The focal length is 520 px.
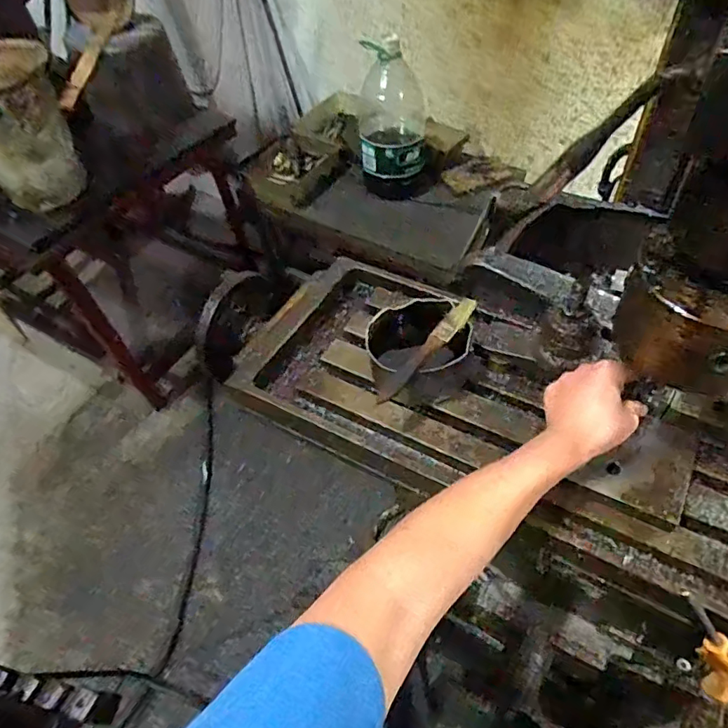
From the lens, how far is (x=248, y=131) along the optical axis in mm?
2037

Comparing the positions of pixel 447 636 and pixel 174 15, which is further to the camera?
pixel 174 15

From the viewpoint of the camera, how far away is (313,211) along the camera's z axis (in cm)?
159.1

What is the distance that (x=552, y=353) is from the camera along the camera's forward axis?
49.5cm

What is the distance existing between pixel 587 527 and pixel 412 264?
95.3cm

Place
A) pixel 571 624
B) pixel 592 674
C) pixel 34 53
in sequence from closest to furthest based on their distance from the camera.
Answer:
pixel 571 624, pixel 592 674, pixel 34 53

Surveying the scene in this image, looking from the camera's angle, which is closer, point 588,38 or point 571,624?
point 571,624

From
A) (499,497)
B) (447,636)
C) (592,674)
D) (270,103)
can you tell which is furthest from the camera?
(270,103)

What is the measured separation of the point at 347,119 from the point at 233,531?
4.213 ft

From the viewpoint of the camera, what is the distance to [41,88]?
1113mm

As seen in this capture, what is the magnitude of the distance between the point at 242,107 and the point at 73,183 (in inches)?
33.75

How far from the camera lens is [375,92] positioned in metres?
1.366

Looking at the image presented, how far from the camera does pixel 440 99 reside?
64.74 inches

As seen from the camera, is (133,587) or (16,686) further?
(133,587)

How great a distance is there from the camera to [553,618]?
549 mm

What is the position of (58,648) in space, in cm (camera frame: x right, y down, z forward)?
(-76.1, 72.0, 131.8)

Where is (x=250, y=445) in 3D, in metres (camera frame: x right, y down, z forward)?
(-0.317, 0.241, 1.506)

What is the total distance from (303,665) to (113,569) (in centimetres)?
138.0

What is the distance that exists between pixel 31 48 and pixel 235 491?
3.441 feet

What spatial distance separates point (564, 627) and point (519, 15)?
1.520 m

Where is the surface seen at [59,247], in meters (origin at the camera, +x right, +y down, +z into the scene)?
(-0.724, -0.271, 1.345)

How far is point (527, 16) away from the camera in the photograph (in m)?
1.432

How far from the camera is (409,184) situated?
1.484 m
